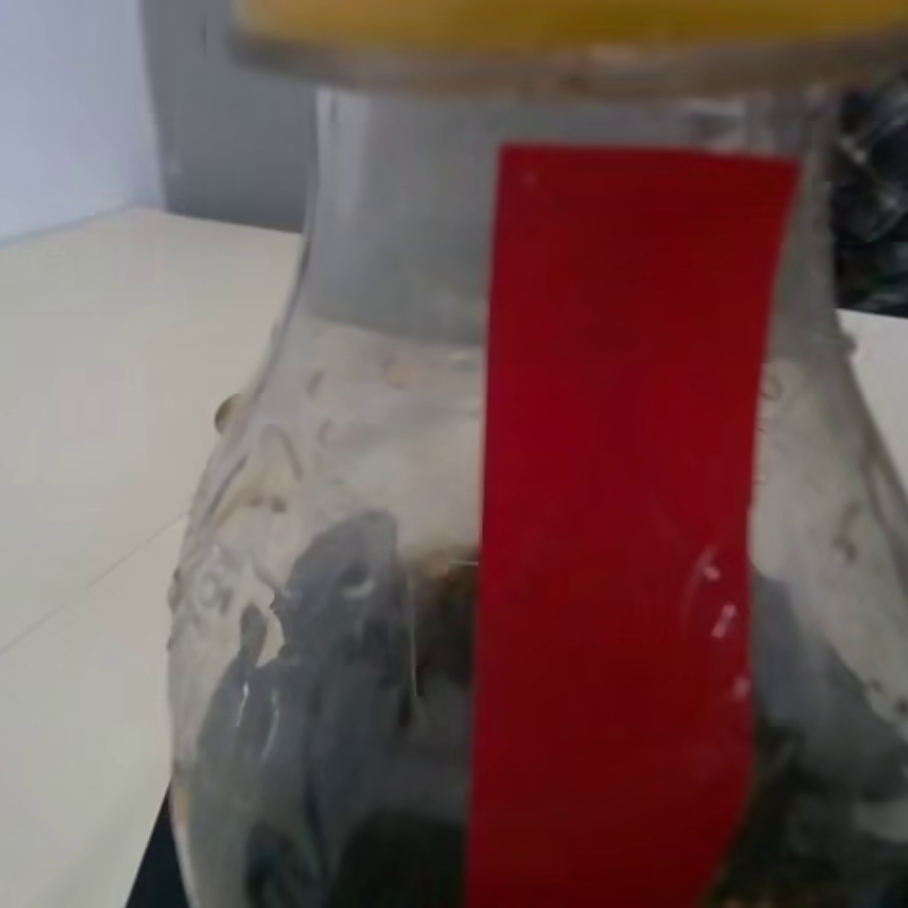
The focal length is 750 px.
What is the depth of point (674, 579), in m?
0.064
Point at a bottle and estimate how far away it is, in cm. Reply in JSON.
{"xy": [555, 604], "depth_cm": 6.4}
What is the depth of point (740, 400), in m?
0.070
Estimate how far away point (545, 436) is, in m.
0.069
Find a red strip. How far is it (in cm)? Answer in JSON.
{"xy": [634, 256], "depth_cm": 7.1}
